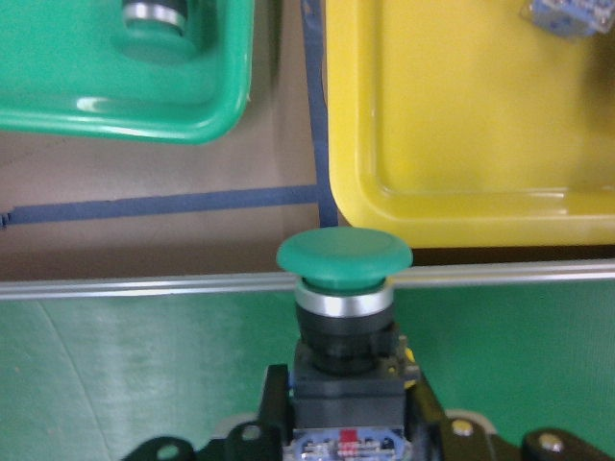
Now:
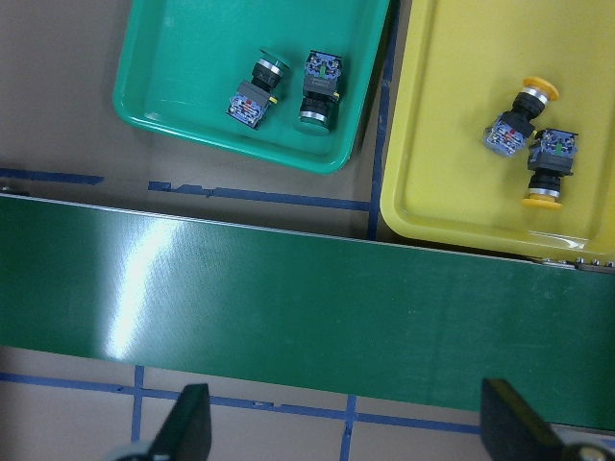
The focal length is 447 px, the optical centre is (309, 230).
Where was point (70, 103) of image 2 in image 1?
out of view
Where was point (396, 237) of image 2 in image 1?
hidden
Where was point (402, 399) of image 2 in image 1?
out of view
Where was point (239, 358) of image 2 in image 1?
out of view
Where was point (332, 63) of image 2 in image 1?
out of view
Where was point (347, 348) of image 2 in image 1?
out of view
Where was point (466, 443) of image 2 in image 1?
out of view
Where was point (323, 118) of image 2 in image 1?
[175, 18]
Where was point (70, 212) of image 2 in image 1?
out of view
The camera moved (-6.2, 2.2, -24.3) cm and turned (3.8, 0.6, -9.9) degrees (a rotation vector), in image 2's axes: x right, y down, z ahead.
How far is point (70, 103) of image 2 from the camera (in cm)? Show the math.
Match in image 1: out of view, so can't triangulate
Depth ≈ 49.0 cm
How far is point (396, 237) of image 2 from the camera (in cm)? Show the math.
Match in image 1: hidden, so can't triangulate
Depth ≈ 48.5 cm
